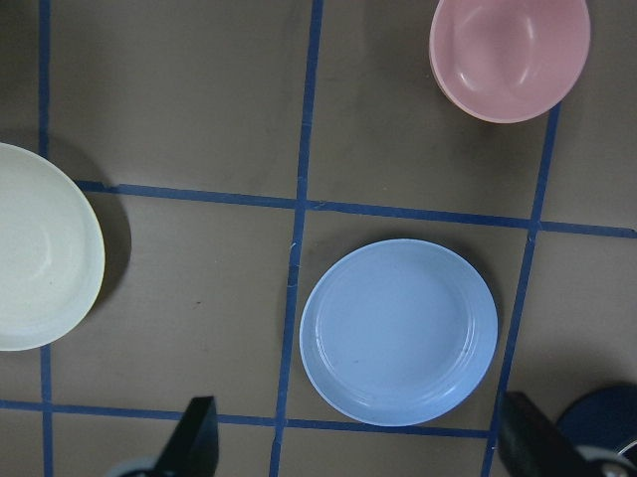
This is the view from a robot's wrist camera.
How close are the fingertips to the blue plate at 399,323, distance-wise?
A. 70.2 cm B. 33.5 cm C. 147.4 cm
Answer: B. 33.5 cm
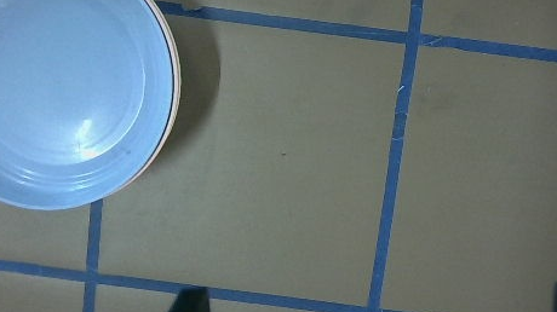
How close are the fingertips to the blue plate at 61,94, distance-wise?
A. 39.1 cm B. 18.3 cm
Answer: A. 39.1 cm
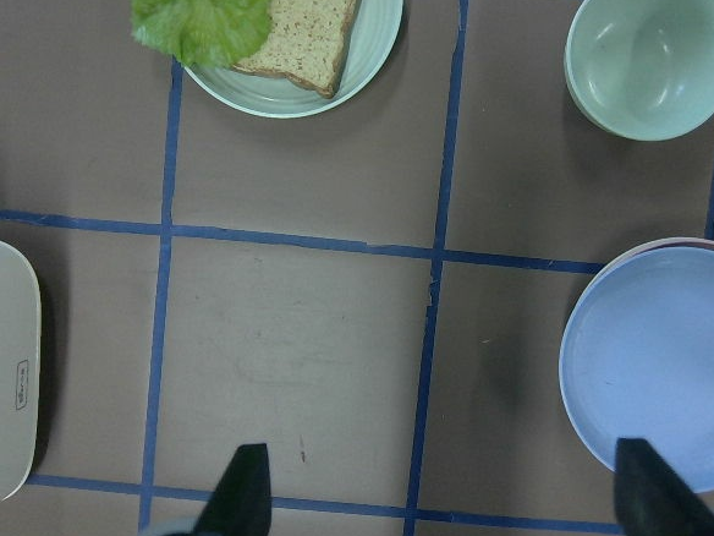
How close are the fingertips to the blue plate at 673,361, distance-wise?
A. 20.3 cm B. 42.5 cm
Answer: B. 42.5 cm
